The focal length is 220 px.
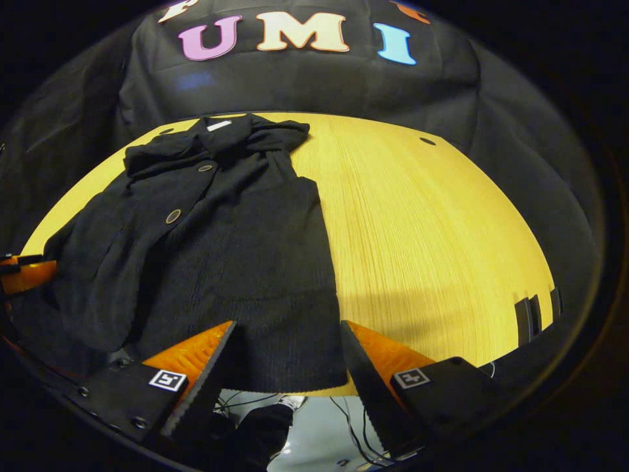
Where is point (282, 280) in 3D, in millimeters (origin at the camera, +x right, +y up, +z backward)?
(-26, -41, -170)

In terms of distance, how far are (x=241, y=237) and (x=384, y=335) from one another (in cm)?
16.4

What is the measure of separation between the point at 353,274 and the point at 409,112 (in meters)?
0.939

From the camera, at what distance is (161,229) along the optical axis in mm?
182

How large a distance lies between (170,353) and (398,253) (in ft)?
0.703

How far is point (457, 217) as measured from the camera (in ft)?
0.921

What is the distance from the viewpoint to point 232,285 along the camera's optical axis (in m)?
0.163

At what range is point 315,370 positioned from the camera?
11.9cm

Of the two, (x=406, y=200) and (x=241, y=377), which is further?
(x=406, y=200)

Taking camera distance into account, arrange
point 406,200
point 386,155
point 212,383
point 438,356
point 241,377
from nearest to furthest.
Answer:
point 212,383 < point 241,377 < point 438,356 < point 406,200 < point 386,155

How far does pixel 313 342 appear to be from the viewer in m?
0.134

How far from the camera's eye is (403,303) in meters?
0.169

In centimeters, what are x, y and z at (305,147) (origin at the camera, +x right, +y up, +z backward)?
(-1.1, 19.1, -38.2)

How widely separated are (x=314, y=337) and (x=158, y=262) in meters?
0.157

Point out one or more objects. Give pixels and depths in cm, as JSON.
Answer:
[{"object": "garment", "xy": [221, 249], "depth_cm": 18.9}]

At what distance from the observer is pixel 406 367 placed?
0.080 m

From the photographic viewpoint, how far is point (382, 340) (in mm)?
113

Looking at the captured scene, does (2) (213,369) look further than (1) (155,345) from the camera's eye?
No
